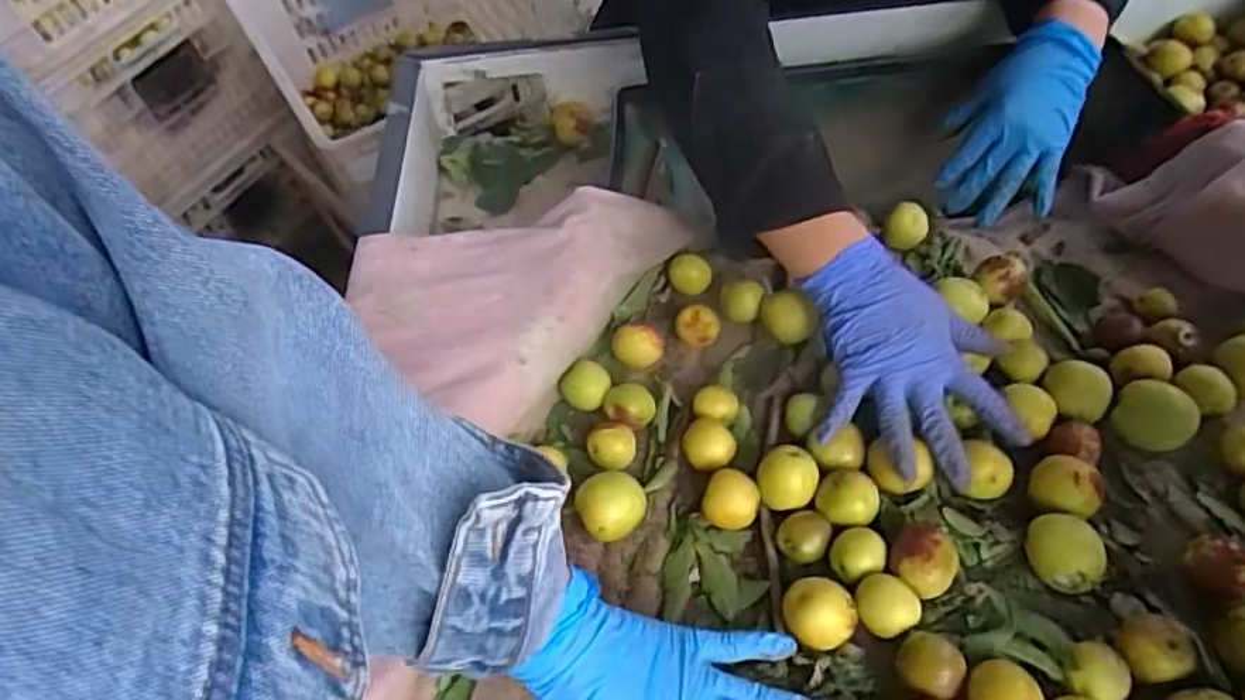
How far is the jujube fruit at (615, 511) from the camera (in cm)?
52.1
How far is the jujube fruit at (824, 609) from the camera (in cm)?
46.4
